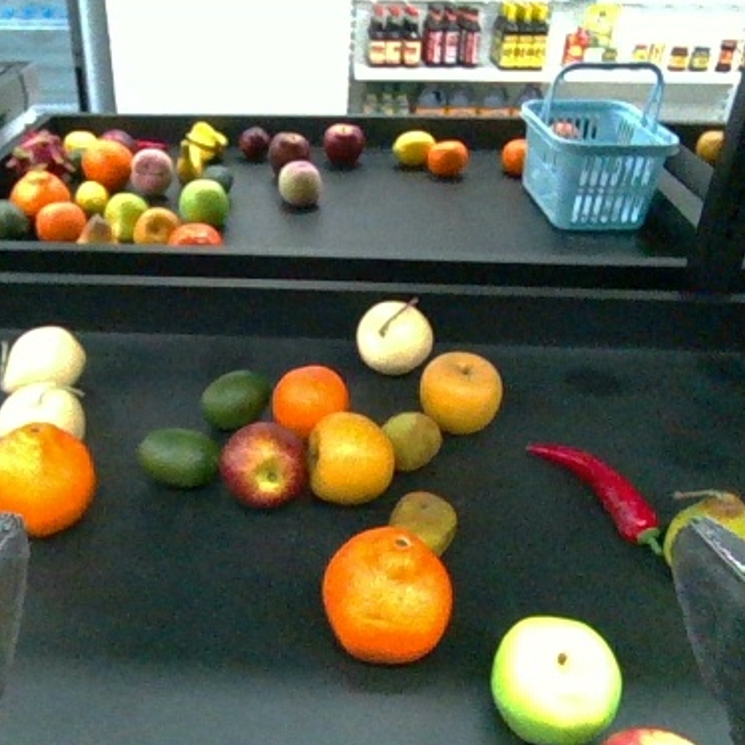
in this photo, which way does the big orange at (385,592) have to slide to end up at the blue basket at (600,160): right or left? right
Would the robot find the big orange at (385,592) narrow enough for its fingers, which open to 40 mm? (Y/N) N
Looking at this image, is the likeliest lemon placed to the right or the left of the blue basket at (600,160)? left
